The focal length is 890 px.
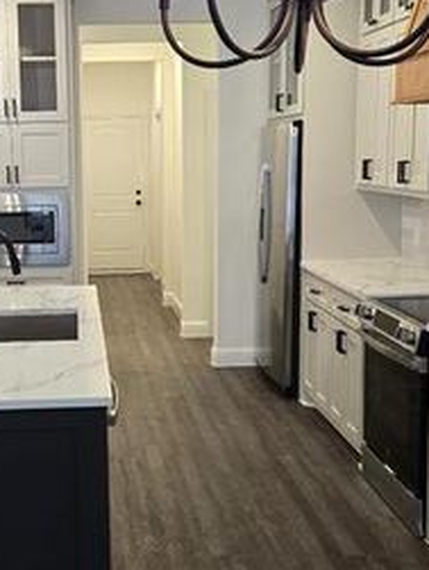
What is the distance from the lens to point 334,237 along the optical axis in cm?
567

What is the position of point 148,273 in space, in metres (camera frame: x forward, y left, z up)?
(11.20, 0.84, 0.14)

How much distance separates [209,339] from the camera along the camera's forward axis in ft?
24.1

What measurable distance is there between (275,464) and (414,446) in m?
1.02

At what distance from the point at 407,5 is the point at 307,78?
99cm

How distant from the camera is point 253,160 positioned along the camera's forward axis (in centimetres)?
621

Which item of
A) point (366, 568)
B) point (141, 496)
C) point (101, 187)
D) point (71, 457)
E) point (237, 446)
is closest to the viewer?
point (71, 457)

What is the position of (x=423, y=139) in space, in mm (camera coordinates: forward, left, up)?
(4518, -1010, 709)

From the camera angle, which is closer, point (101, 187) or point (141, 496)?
point (141, 496)

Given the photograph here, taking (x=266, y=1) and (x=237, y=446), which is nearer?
(x=237, y=446)

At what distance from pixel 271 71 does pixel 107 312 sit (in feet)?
11.0

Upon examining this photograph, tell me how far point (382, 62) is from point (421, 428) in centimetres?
210

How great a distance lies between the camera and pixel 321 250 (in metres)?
5.67

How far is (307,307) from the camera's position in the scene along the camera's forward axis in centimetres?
535

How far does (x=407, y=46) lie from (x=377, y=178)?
3.58 metres

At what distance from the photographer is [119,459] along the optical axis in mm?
4494

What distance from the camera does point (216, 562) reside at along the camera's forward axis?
343cm

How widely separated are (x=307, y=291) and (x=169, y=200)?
3.76m

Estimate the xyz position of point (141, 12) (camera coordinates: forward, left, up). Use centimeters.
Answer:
(607, 50, 185)

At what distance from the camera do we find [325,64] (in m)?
5.51

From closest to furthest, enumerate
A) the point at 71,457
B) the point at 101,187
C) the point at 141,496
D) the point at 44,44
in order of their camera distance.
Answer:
the point at 71,457 → the point at 141,496 → the point at 44,44 → the point at 101,187

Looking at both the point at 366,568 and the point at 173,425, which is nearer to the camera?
the point at 366,568

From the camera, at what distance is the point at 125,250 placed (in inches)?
444
